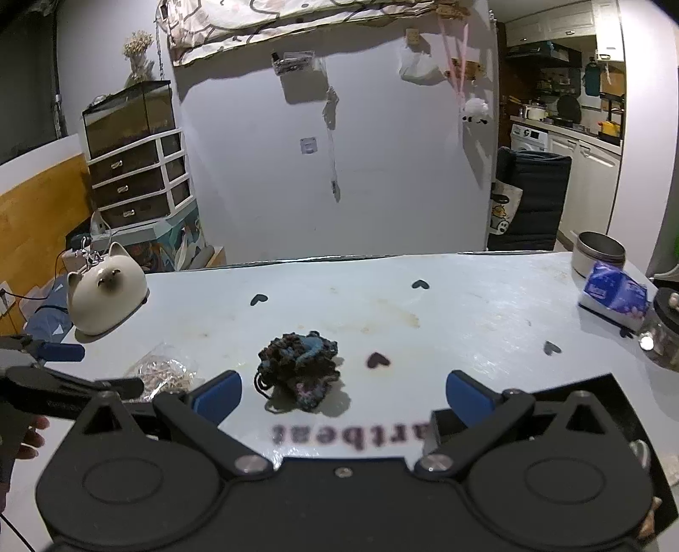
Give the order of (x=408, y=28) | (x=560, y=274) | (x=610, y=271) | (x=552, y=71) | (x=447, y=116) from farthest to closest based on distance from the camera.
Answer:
(x=552, y=71) → (x=447, y=116) → (x=408, y=28) → (x=560, y=274) → (x=610, y=271)

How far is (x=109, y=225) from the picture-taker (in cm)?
91.5

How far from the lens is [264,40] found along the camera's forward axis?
2.462ft

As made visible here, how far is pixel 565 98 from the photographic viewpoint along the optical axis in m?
1.938

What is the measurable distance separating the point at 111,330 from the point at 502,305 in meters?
0.663

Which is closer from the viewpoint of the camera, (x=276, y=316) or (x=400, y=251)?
(x=276, y=316)

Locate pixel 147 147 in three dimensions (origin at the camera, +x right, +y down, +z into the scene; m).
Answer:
(-0.645, -0.477, 0.792)

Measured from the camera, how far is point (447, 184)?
3.528 feet

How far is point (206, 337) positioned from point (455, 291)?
38.5 cm

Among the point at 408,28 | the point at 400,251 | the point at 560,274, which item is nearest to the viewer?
the point at 560,274

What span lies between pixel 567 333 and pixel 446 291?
0.201 meters

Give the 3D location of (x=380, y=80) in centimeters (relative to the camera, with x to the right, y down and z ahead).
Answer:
(11.4, -71.1, 87.0)

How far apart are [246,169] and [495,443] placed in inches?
46.98

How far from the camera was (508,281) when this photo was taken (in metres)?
0.485

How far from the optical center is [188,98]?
884mm

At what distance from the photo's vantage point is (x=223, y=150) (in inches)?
40.12

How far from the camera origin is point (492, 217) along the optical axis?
1.190m

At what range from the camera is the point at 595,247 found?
45.9cm

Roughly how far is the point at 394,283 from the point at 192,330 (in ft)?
1.078

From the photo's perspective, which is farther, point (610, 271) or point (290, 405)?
point (610, 271)

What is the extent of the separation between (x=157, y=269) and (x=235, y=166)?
1.553ft

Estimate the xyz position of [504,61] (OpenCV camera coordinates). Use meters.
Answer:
(1.598, -2.356, 2.231)

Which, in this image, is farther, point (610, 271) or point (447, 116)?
point (447, 116)
